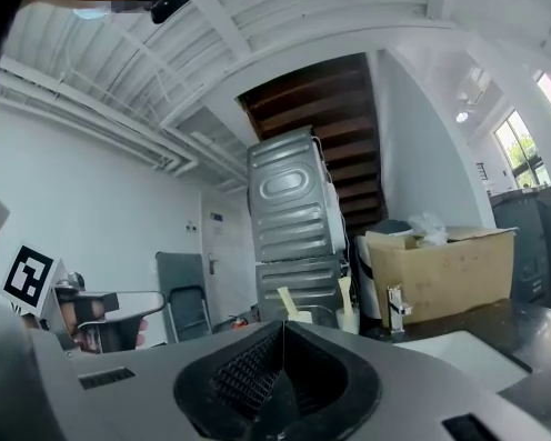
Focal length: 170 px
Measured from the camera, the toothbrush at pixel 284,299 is 578 millimeters away.
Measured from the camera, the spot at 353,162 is 1904 millimeters away.
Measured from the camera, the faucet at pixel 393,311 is 403 millimeters away.
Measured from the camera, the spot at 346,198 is 2182 millimeters away.
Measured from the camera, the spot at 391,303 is 415 millimeters away.
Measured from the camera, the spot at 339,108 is 1456 millimeters away.
